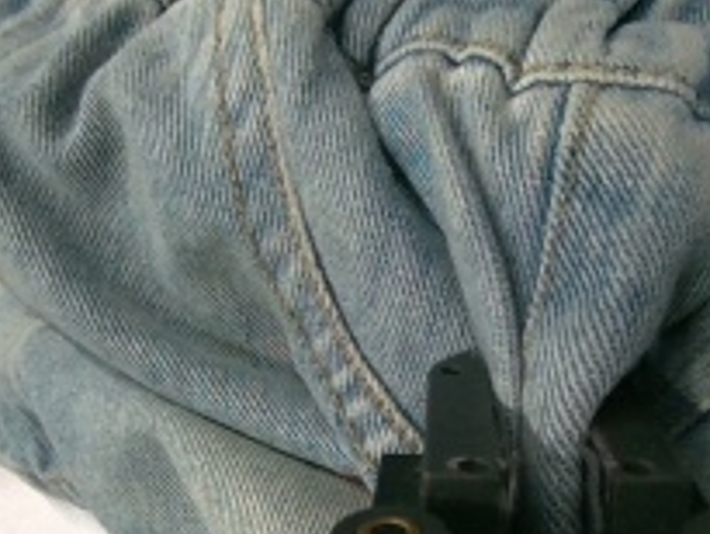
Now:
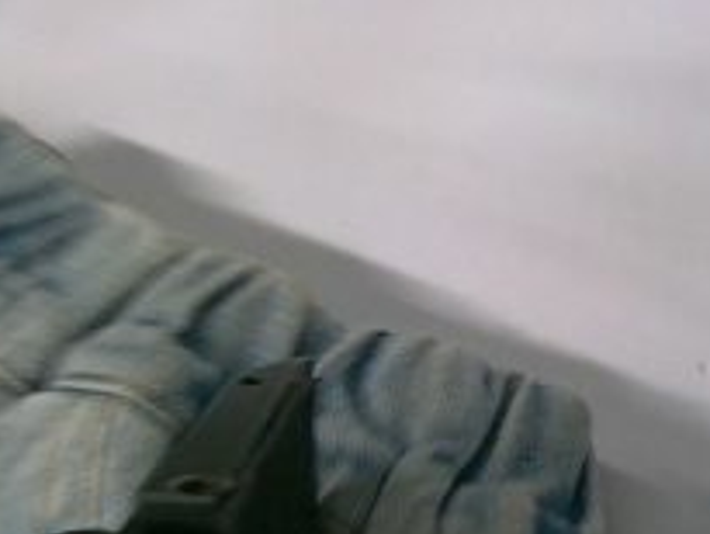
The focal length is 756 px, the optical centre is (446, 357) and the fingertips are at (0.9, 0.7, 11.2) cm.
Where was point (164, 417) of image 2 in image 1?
out of view
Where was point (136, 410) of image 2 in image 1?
out of view
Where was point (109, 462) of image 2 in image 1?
[271, 37]
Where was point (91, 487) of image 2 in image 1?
[261, 65]
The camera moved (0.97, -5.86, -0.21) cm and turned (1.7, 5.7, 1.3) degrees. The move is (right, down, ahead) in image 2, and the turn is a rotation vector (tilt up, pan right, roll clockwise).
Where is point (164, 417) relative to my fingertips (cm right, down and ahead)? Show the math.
In image 1: out of view, so can't triangulate
Depth ~ 13.7 cm
Right of the camera = (x - centre x) * depth / focal length = (164 - 446) * 13.7 / 756 = -5.1 cm
Down from the camera = (y - centre y) * depth / focal length = (417 - 357) * 13.7 / 756 = 1.1 cm
From the fingertips = (right, down, depth) - fingertips = (-5.1, 1.1, 13.7) - (0.9, 0.7, 11.2) = (-6.0, 0.4, 2.5) cm
Between the fingers? no
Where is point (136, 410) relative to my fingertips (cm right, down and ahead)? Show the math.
In image 1: out of view, so can't triangulate
Depth ~ 13.7 cm
Right of the camera = (x - centre x) * depth / focal length = (136 - 446) * 13.7 / 756 = -5.6 cm
Down from the camera = (y - centre y) * depth / focal length = (410 - 357) * 13.7 / 756 = 1.0 cm
From the fingertips = (right, down, depth) - fingertips = (-5.6, 1.0, 13.7) - (0.9, 0.7, 11.2) = (-6.5, 0.3, 2.5) cm
Between the fingers? no
